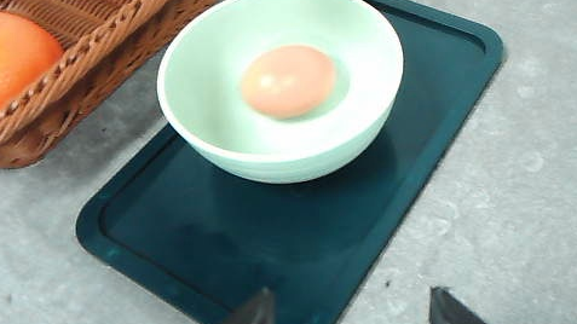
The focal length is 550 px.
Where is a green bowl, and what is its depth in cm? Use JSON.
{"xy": [278, 11], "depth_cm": 33.6}
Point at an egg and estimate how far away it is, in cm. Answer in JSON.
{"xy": [288, 80], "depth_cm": 31.9}
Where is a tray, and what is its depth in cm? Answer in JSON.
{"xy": [202, 235], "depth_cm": 30.9}
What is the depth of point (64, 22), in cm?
41.3
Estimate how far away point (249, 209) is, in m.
0.317
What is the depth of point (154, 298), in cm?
29.3
